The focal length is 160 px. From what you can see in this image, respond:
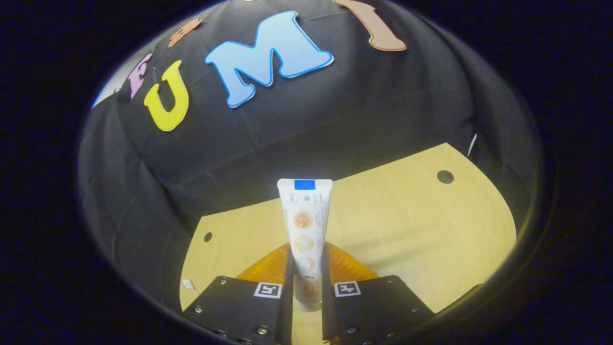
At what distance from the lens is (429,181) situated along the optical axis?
13.47 inches

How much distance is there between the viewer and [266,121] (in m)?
0.433

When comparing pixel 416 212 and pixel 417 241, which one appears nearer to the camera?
pixel 417 241

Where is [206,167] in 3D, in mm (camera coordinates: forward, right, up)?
(547, -421, 43)

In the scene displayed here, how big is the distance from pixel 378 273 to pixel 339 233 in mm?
147

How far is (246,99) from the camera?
1.267ft

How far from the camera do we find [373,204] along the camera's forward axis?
37.1 centimetres

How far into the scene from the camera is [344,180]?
494 millimetres

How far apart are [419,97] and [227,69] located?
0.631 meters

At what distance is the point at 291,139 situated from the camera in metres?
0.468

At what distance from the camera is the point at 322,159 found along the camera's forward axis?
20.10 inches

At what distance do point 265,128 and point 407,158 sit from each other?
0.492 m

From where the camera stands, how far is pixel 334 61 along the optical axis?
0.297 metres

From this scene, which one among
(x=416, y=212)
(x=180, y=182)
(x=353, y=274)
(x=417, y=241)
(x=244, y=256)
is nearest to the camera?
(x=353, y=274)

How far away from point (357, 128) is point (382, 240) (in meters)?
0.361

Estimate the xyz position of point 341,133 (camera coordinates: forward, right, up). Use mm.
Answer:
(449, 105, 150)

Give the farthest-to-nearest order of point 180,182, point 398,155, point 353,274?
point 180,182 > point 398,155 > point 353,274

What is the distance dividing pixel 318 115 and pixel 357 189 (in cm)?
27.1

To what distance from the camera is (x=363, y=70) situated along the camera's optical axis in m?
0.314

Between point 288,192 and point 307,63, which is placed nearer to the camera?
point 288,192

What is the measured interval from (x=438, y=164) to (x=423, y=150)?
0.144 meters

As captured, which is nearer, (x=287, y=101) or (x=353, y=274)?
(x=353, y=274)

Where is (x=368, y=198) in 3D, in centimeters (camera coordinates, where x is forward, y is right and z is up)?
(39.5, 16.8, -6.7)
